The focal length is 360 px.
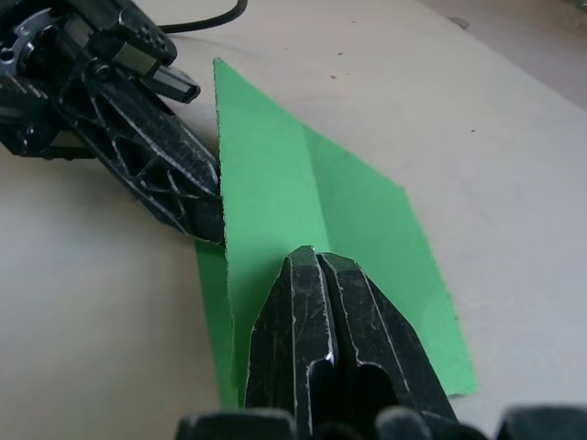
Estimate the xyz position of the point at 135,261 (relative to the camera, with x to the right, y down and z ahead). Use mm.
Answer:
(-55, 15, 123)

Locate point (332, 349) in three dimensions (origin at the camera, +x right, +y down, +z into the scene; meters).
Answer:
(0.007, 0.022, 0.060)

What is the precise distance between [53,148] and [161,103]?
39mm

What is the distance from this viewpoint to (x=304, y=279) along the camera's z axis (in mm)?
75

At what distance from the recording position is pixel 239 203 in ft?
0.38

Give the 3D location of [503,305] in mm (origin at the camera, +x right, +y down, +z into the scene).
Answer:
(80, 33, 136)

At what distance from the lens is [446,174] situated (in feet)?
0.58

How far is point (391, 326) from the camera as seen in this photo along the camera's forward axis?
6.5cm

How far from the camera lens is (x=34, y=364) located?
102mm

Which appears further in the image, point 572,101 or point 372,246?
point 572,101

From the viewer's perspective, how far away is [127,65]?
0.12 metres

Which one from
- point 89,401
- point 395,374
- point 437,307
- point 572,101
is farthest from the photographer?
point 572,101

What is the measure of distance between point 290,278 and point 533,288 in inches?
4.74

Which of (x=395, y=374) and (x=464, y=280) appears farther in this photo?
(x=464, y=280)

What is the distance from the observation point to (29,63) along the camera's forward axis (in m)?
0.11

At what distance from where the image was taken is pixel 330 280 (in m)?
0.08

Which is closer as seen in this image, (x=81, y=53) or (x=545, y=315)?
(x=81, y=53)

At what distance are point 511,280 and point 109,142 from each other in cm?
15.8

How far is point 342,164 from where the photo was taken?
0.17 metres

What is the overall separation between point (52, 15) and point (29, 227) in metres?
0.07

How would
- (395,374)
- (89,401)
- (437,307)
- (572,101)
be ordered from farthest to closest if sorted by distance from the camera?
(572,101) → (437,307) → (89,401) → (395,374)

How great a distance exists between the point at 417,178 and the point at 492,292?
0.06m

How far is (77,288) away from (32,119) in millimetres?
55
